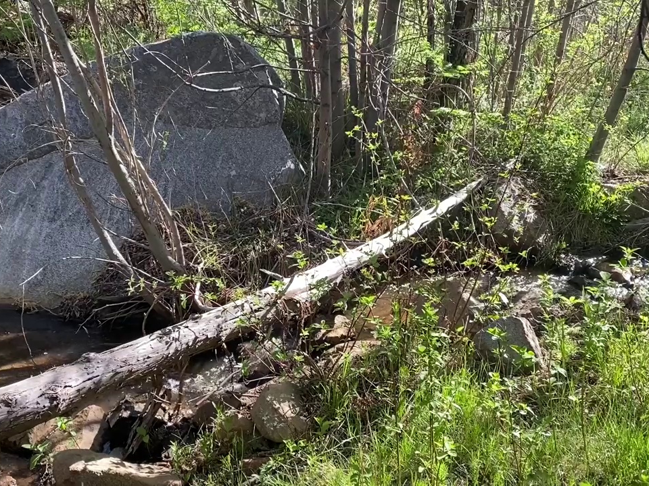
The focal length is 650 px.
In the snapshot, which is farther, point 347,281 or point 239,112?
point 239,112

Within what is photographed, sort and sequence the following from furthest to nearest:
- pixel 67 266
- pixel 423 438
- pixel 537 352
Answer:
pixel 67 266
pixel 537 352
pixel 423 438

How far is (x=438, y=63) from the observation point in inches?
219

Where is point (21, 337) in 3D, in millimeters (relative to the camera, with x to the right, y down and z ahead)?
(-2244, 705, 4760)

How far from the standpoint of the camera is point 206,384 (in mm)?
4142

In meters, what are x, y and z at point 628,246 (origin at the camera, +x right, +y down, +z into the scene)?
(2.57, 0.03, 5.50)

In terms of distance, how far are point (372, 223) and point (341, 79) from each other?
1257 mm

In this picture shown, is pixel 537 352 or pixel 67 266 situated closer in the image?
pixel 537 352

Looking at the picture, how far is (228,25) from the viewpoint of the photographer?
20.9ft

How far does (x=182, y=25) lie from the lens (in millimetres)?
6523

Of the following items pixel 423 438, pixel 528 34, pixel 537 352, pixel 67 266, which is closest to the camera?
pixel 423 438

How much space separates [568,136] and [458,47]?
131cm

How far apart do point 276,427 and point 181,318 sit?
3.63 ft

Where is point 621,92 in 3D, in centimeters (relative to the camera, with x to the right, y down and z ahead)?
(250, -127, 547)

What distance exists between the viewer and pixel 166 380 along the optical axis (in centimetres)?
384

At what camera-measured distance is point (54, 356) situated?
4543 millimetres

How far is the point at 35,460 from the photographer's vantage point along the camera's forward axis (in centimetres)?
330

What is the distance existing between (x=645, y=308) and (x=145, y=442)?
293 centimetres

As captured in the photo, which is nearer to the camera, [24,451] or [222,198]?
[24,451]

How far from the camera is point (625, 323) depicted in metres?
3.71

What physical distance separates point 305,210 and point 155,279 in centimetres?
160

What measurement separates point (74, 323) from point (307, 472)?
2.84 meters

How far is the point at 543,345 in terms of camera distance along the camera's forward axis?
145 inches
